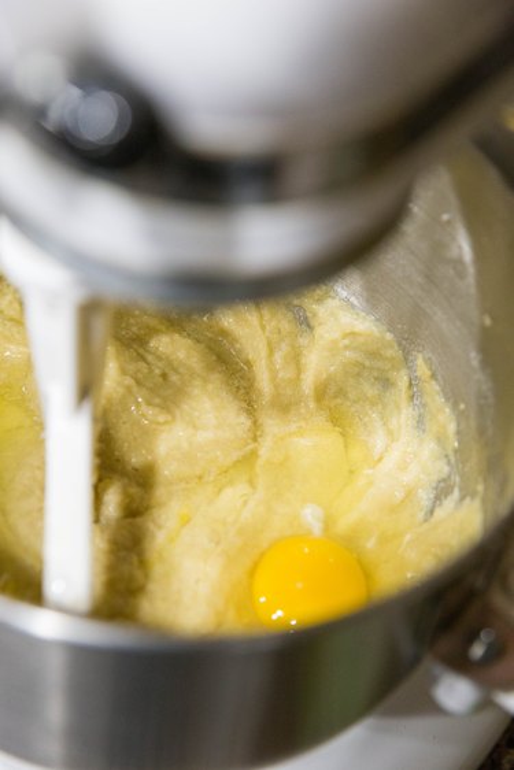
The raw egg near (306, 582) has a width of 0.043 m.
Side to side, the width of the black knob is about 0.025 m.
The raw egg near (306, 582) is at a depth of 0.647 m.
